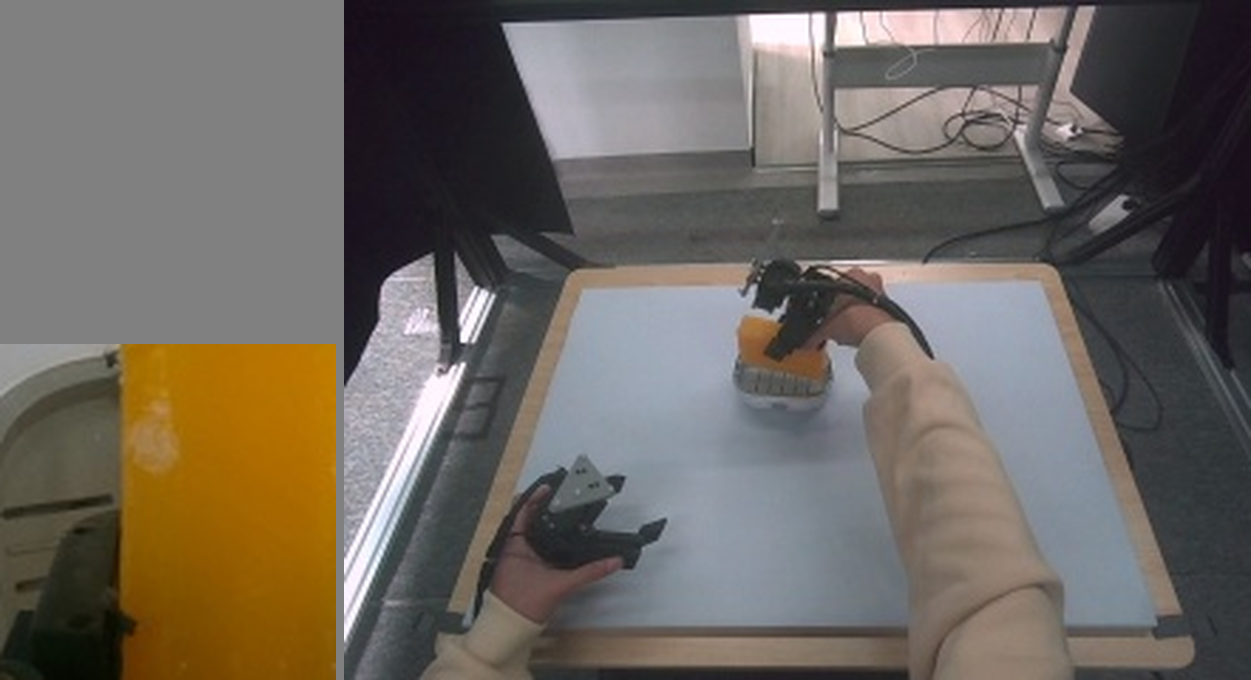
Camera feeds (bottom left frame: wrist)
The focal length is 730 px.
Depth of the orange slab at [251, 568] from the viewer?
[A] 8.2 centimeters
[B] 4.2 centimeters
[A]
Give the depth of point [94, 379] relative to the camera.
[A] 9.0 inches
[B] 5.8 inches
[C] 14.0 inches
[B]
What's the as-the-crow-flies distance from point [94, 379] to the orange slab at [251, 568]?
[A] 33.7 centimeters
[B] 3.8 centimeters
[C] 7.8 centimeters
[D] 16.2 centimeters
[C]
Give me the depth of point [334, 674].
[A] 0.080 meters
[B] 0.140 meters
[A]
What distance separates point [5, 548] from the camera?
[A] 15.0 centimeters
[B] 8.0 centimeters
[A]
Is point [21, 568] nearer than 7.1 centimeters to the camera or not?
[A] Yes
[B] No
[B]
